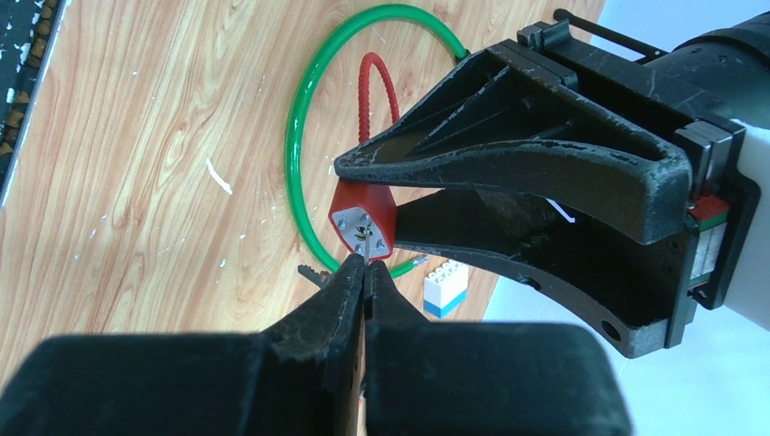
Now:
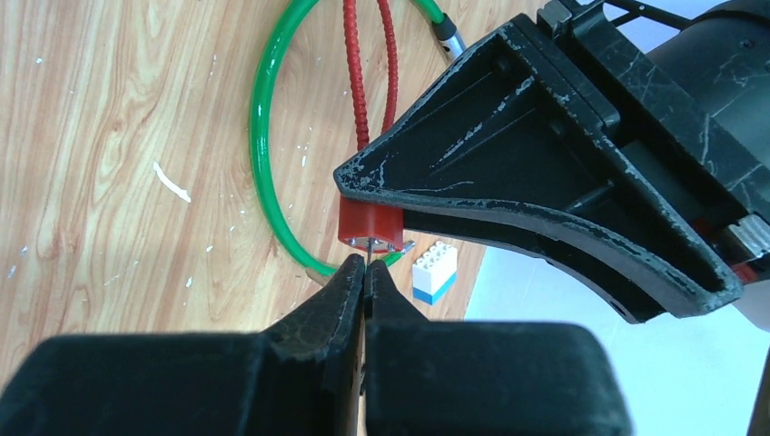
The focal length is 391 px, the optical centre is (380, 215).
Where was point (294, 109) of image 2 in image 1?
[325, 124]
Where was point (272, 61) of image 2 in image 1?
[310, 82]
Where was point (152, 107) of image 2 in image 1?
[210, 114]
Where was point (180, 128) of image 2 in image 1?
[230, 132]
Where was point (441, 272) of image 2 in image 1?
[452, 287]
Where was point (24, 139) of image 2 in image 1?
[116, 131]
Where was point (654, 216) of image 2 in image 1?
moved
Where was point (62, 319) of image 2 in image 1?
[122, 278]
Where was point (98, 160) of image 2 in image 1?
[165, 152]
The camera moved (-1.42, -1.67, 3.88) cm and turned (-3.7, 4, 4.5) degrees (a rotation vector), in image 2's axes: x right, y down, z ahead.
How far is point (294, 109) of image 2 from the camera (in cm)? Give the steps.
Same point in image 1: (325, 124)
Lens distortion: small
With the camera's turn undone = (325, 124) rotated by (3.7, -4, -4.5) degrees = (287, 101)
Disparity in y = 101 - 109 = -8 px, too small to triangulate
Depth by eye ≈ 29.8 cm
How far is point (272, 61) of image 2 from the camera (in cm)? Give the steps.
Same point in image 1: (310, 82)
Lens distortion: small
With the camera's turn undone = (310, 82) rotated by (3.7, -4, -4.5) degrees = (268, 58)
Disparity in x = 268 - 272 = -4 px, too small to triangulate
Depth by eye ≈ 26.0 cm
